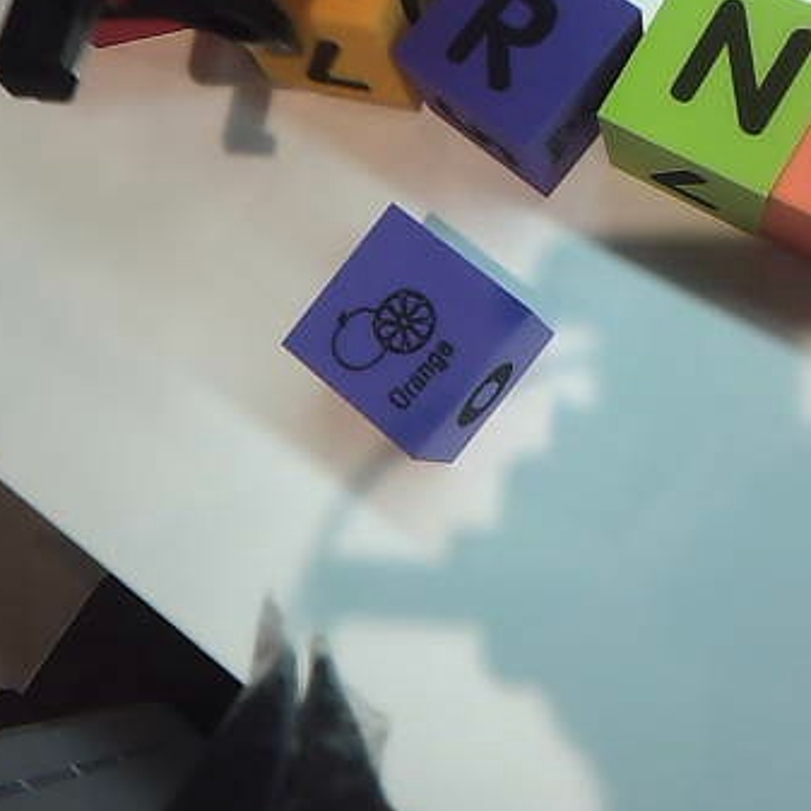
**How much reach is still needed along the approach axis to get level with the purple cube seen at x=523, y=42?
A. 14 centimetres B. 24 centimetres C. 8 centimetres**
B.

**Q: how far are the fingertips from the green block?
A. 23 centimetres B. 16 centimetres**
A.

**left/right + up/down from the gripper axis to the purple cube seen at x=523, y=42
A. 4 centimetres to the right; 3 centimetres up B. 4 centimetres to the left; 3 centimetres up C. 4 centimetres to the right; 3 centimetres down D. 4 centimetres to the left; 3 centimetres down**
C.

